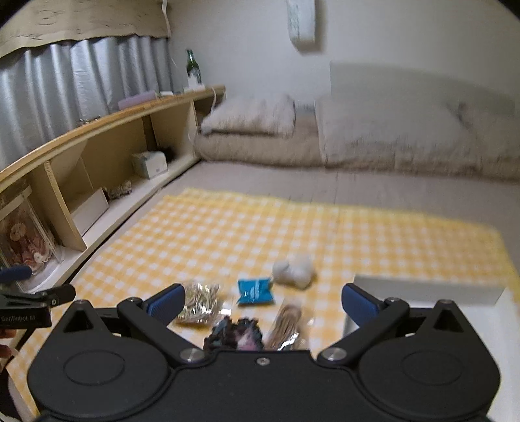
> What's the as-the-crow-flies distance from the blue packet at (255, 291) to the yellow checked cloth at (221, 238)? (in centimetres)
18.7 centimetres
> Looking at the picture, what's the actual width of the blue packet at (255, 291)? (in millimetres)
52 millimetres
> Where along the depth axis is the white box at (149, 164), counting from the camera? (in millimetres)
795 millimetres
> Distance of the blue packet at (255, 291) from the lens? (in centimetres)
40.4 centimetres
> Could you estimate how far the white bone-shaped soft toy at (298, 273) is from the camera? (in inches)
16.2 inches
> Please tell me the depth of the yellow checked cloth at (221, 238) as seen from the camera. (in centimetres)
54.9 centimetres
